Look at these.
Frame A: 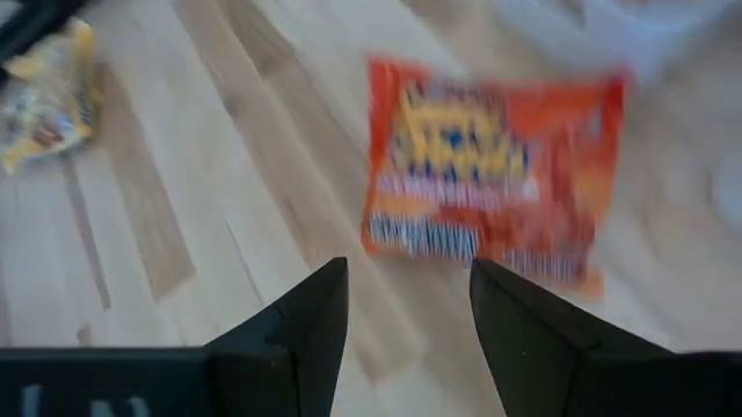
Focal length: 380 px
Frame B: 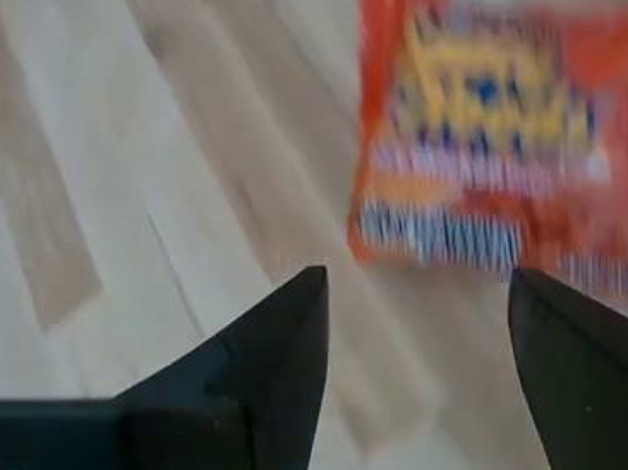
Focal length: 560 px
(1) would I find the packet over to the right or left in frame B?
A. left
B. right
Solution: B. right
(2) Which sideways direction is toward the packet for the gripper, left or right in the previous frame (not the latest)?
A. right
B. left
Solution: A. right
